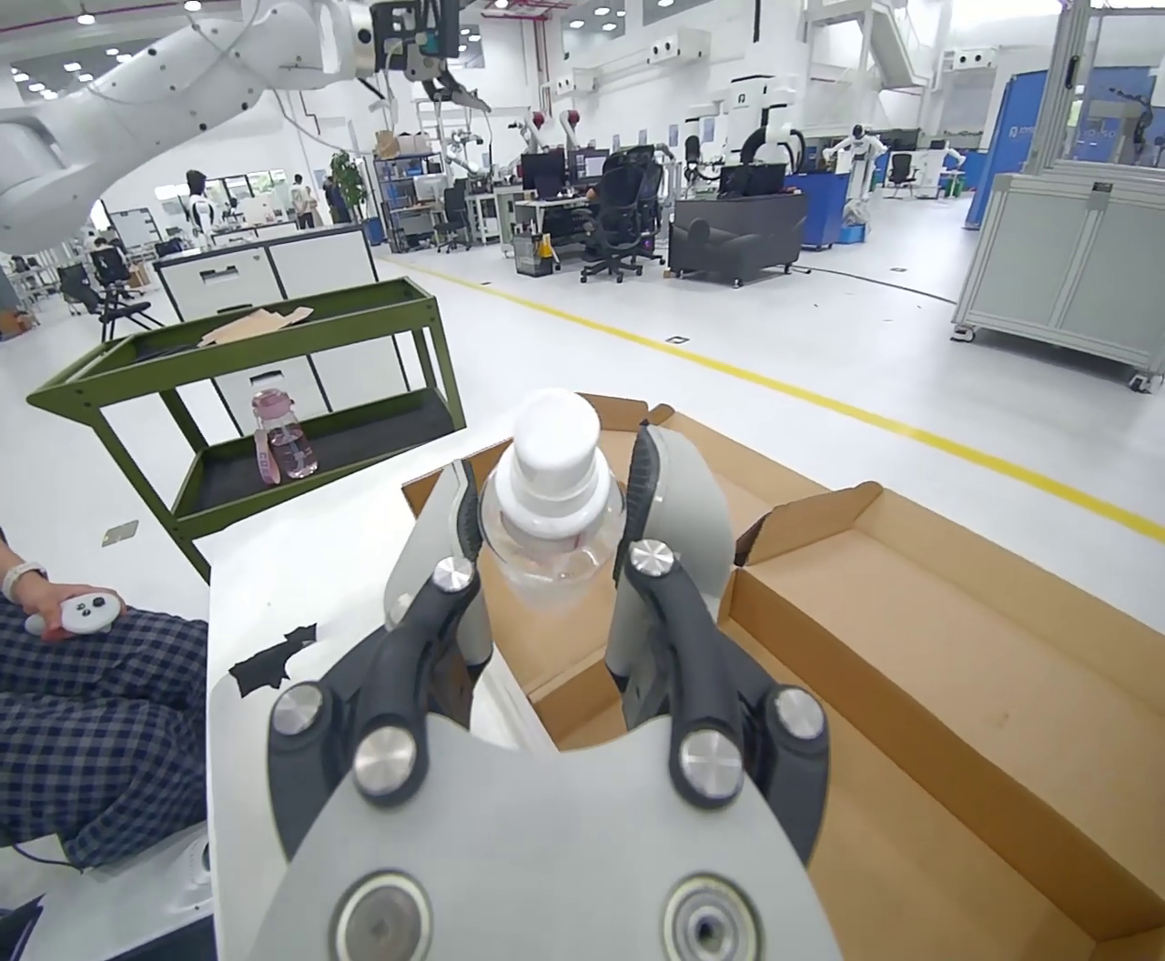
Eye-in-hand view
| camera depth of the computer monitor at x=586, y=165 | 439.0cm |
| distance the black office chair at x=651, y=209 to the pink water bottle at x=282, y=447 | 413.2cm |
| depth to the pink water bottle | 101.9cm |
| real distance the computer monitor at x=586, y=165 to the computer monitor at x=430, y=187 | 231.4cm |
